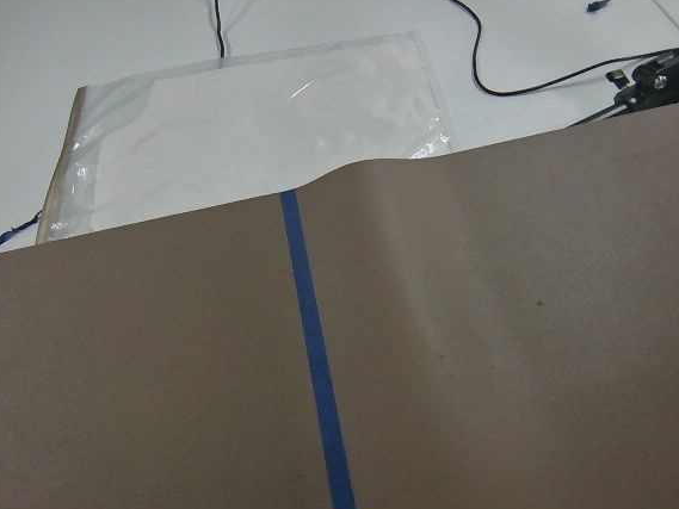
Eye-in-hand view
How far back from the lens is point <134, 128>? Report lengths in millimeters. 565 millimeters
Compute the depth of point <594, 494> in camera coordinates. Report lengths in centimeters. 23.9 centimeters
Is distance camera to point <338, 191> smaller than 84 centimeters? yes
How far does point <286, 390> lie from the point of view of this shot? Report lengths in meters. 0.283 meters
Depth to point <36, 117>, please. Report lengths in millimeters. 596 millimeters
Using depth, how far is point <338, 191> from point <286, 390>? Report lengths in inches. 5.1 inches
